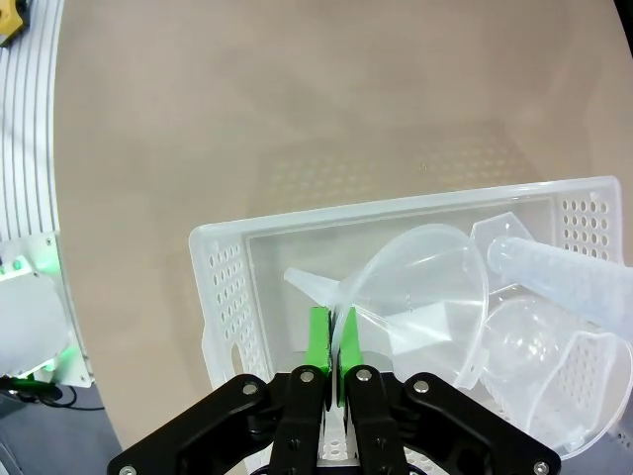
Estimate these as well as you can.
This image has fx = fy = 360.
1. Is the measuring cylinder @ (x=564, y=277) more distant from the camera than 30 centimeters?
Nope
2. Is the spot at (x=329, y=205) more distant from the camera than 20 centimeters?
Yep
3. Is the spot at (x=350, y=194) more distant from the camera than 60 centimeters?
Nope
